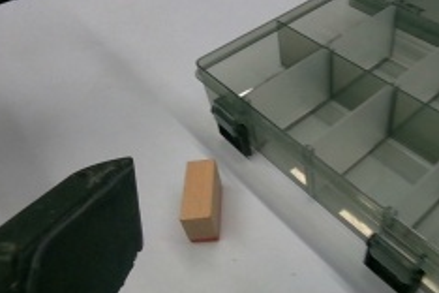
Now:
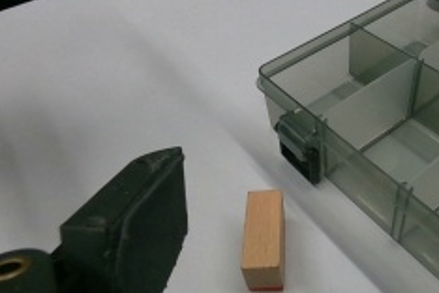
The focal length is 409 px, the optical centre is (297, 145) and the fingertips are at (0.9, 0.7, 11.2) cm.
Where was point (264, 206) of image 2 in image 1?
[200, 172]
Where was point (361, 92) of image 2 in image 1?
[279, 78]
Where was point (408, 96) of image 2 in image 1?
[325, 81]
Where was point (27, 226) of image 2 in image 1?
out of view
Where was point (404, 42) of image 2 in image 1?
[329, 35]
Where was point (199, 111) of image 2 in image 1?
[150, 101]
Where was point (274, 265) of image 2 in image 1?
[207, 216]
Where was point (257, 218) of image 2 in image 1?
[194, 182]
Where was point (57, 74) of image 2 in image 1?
[18, 74]
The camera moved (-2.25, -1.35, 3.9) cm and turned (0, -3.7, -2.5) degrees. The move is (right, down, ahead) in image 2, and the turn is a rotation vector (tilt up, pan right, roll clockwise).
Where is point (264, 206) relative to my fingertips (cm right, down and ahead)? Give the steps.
Same point in image 1: (200, 172)
Lens distortion: small
Corrected for the turn = (200, 172) rotated by (0, 3.7, 2.5) degrees = (226, 168)
Shift in x = 226 - 264 = -38 px
Pixels from centre = 226 - 297 = -71 px
Depth = (focal length · move right - pixels from centre · move ahead) / shift = (409 · (-2.25) - (-71) · 3.9) / (-38) = (-920.25 - (-276.9)) / (-38) = -643.35 / (-38) = 16.9 cm
Right of the camera = (x - centre x) · depth / focal length = (264 - 297) · 16.9 / 409 = -1.4 cm
Down from the camera = (y - centre y) · depth / focal length = (206 - 145) · 16.9 / 409 = 2.5 cm
Offset = (right, down, depth) - fingertips = (-1.4, 2.5, 16.9) - (0.9, 0.7, 11.2) = (-2.3, 1.8, 5.7) cm
Between the fingers? no
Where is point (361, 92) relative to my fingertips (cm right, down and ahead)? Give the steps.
Same point in image 1: (279, 78)
Lens distortion: small
Corrected for the turn = (279, 78) rotated by (0, 3.7, 2.5) degrees = (308, 78)
Shift in x = 308 - 361 = -53 px
Pixels from centre = 308 - 297 = 11 px
Depth = (focal length · move right - pixels from centre · move ahead) / shift = (409 · (-2.25) - 11 · 3.9) / (-53) = (-920.25 - 42.9) / (-53) = -963.15 / (-53) = 18.2 cm
Right of the camera = (x - centre x) · depth / focal length = (361 - 297) · 18.2 / 409 = 2.8 cm
Down from the camera = (y - centre y) · depth / focal length = (92 - 145) · 18.2 / 409 = -2.4 cm
Offset = (right, down, depth) - fingertips = (2.8, -2.4, 18.2) - (0.9, 0.7, 11.2) = (1.9, -3.1, 7.0) cm
Between the fingers? no
